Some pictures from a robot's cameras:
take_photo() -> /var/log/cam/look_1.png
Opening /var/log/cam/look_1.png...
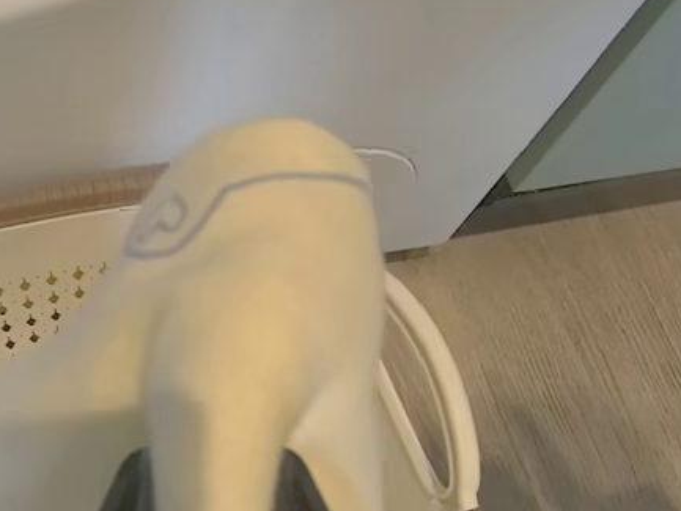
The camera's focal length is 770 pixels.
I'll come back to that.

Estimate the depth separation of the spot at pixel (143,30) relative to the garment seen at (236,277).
16.4 cm.
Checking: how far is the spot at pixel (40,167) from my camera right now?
30.3 cm.
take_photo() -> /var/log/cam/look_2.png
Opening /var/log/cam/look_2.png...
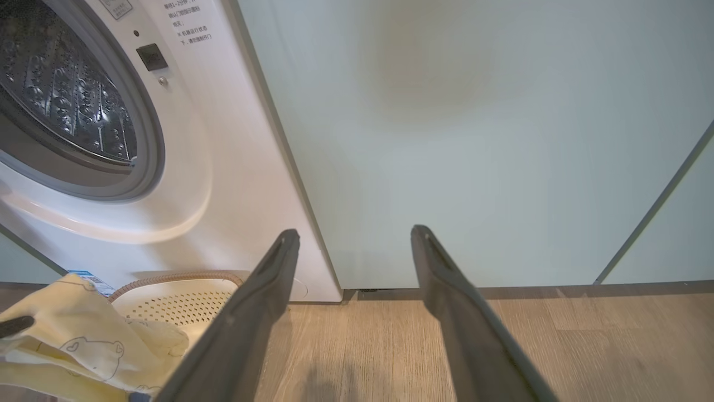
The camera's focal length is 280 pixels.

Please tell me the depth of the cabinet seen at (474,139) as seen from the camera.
26.8 cm.
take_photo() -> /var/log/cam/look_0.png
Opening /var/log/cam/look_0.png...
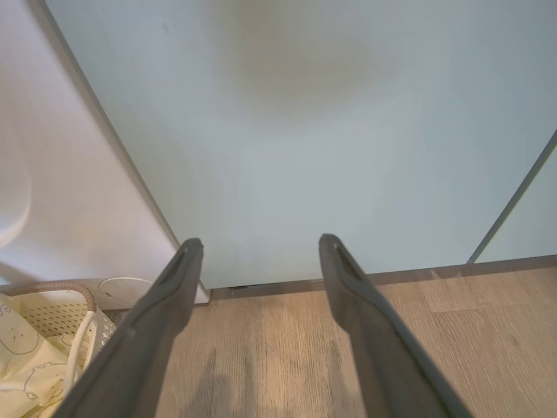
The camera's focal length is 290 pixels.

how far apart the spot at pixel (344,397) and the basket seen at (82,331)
37.2 cm.
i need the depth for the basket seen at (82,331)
34.6 cm.
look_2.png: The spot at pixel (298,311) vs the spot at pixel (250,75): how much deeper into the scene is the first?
32.0 cm.
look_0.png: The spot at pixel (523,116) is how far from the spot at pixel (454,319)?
34.6 cm.
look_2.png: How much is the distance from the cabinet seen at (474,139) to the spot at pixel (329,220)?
20.0 cm.
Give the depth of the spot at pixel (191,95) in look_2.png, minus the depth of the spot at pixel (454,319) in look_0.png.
-21.7 cm.
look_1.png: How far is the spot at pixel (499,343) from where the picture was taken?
51.6 cm.
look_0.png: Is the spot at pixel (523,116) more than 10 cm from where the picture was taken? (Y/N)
Y.
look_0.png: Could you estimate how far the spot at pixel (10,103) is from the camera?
20.8 cm.
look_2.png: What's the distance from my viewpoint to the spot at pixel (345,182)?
31.9 cm.
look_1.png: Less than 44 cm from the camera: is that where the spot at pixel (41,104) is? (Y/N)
Y.
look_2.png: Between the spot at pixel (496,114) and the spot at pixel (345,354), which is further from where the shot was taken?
The spot at pixel (345,354).
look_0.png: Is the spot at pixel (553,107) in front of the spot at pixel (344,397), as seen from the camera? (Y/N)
Y.
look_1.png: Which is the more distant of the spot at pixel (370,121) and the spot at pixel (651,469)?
The spot at pixel (651,469).
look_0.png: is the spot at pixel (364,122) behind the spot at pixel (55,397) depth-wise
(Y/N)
N.
